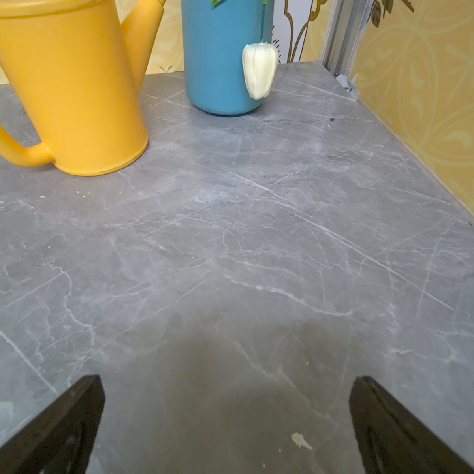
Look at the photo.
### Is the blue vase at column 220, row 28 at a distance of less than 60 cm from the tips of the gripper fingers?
Yes

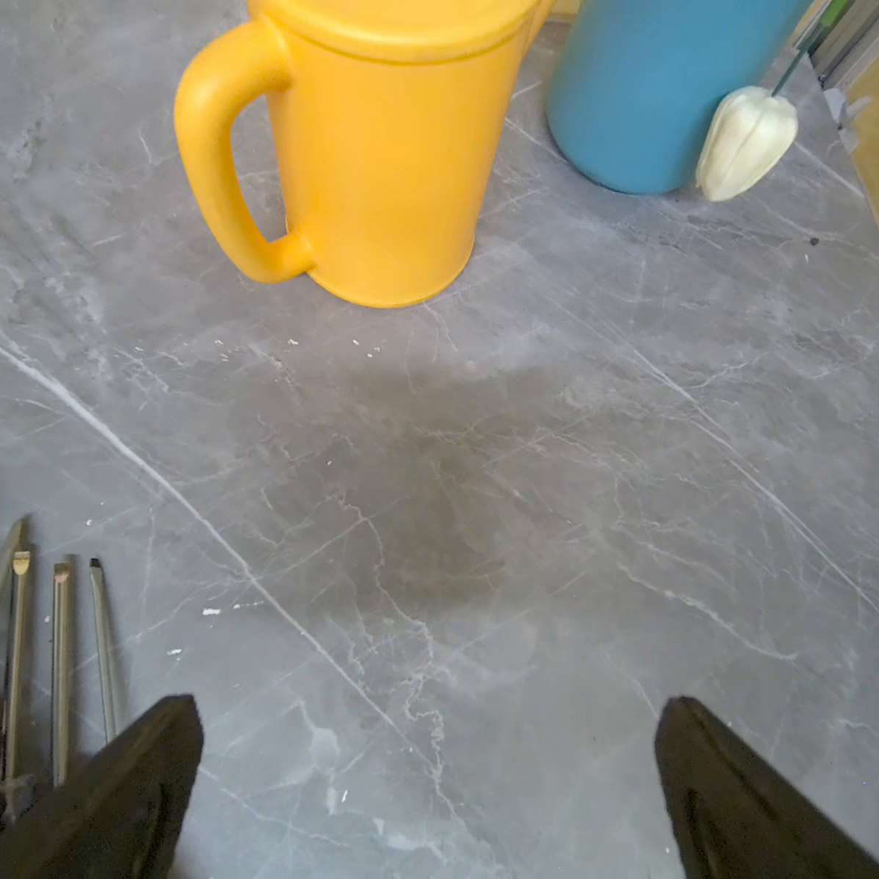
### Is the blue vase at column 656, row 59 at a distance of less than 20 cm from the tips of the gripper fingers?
No

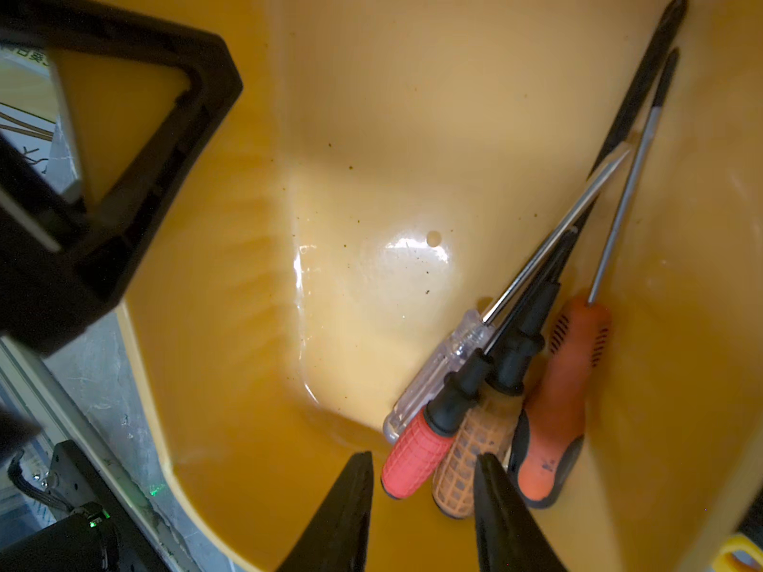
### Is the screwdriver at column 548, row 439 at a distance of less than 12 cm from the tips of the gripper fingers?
Yes

